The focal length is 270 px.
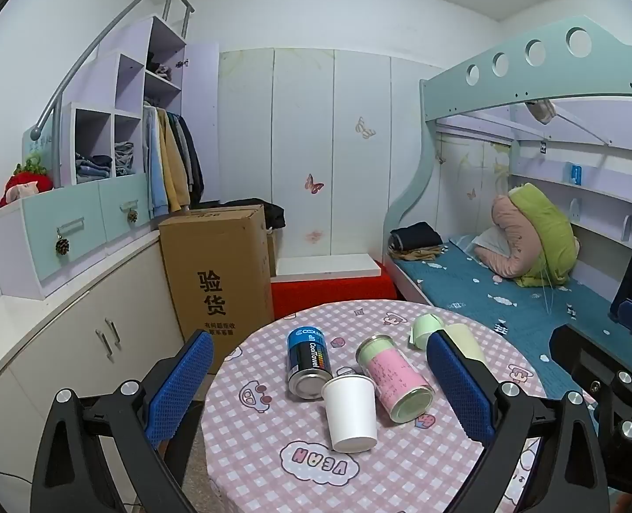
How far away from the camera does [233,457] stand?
0.25 m

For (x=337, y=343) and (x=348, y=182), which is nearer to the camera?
(x=337, y=343)

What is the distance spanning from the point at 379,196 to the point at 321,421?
1.64 meters

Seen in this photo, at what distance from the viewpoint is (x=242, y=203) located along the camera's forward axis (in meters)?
1.62

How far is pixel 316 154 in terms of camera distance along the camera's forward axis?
5.410ft

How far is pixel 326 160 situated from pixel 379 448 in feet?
5.38

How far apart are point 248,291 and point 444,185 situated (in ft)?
5.01

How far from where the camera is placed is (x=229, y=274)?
1.10m

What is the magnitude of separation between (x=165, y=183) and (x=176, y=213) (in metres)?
0.18

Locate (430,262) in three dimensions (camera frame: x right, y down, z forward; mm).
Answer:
(718, 39, 1581)

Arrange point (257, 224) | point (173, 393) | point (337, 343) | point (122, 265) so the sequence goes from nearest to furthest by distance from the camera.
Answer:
1. point (173, 393)
2. point (337, 343)
3. point (122, 265)
4. point (257, 224)

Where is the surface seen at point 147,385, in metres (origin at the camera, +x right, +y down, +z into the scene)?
(-0.055, 0.042, 0.067)

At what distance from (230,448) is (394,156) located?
1.81 meters

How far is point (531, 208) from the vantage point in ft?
3.97

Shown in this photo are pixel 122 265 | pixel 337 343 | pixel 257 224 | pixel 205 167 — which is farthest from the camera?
pixel 205 167

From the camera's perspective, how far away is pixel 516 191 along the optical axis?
1.32m

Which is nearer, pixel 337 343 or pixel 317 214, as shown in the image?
pixel 337 343

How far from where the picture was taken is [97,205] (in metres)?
0.72

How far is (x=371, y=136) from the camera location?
1.63 metres

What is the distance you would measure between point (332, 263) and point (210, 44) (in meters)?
1.72

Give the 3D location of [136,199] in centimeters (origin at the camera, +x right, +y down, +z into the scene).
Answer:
(-79.9, -25.4, 98.3)

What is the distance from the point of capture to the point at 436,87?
4.332ft
